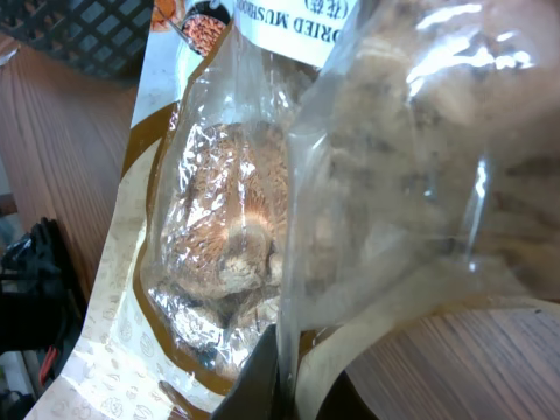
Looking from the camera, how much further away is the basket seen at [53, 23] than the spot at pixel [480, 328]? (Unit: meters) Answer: Just about 0.139 m.
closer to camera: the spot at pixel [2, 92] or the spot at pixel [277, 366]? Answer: It looks like the spot at pixel [277, 366] is nearer.
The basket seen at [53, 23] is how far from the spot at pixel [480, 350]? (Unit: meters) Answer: Roughly 0.555 m in a straight line.
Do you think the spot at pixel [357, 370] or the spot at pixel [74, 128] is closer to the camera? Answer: That would be the spot at pixel [357, 370].
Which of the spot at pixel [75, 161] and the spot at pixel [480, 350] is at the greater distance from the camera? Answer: That would be the spot at pixel [75, 161].
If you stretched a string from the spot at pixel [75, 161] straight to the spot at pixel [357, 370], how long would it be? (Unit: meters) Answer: Roughly 0.502 m in a straight line.
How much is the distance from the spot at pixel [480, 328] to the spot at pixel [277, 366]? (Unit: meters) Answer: Just about 0.291 m.
